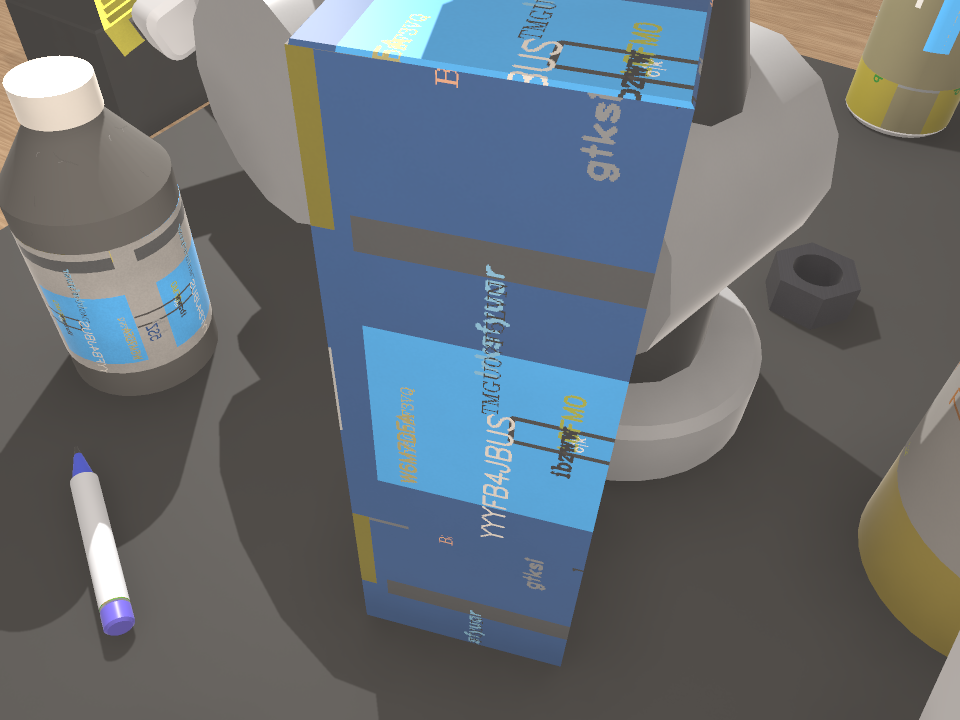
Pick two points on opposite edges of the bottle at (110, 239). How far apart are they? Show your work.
Real span ≈ 14.2 cm
Opposite edges: (29, 61), (177, 383)
Apparent span = √((177 - 29)² + (383 - 61)²) = 354 px
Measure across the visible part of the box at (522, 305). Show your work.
Real span ≈ 7.1 cm
Opposite edges: (315, 256), (640, 334)
Apparent span = √((640 - 315)² + (334 - 256)²) = 334 px
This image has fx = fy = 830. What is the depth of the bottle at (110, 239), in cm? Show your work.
Distance from the camera = focal length × real span / apparent span = 830 × 14.2 / 354 = 33.3 cm
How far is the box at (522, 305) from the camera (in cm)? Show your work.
Distance from the camera = focal length × real span / apparent span = 830 × 7.1 / 334 = 17.6 cm
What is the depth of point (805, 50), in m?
2.002
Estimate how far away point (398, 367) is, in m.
0.200
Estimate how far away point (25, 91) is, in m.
0.287
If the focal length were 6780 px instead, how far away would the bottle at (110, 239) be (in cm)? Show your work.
Distance from the camera = focal length × real span / apparent span = 6780 × 14.2 / 354 = 272.0 cm
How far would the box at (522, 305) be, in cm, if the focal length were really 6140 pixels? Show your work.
Distance from the camera = focal length × real span / apparent span = 6140 × 7.1 / 334 = 130.5 cm
